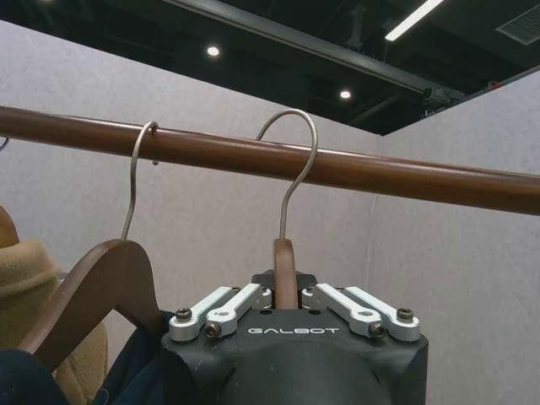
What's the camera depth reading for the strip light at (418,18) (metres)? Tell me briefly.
About 2.88 metres.

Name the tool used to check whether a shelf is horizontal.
A spirit level

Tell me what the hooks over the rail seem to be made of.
The hooks seem to be made of silvery metal.

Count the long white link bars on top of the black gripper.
There are four long white link bars.

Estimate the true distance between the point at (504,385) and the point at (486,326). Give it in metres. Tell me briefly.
Around 0.19 metres, point to point.

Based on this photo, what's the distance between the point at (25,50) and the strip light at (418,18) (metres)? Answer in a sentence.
I get 2.96 metres.

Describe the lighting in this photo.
Dim, with a few ceiling lights

